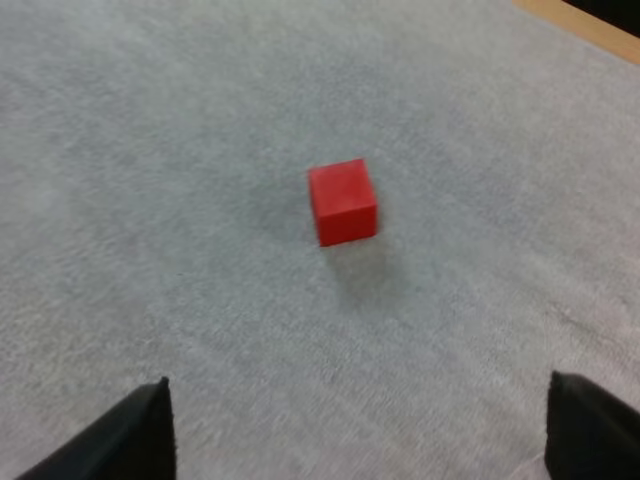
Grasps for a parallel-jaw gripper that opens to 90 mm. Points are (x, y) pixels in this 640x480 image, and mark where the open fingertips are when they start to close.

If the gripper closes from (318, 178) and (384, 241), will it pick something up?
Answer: Yes

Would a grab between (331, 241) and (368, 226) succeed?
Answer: No

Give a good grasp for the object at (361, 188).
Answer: [[298, 220], [384, 204]]

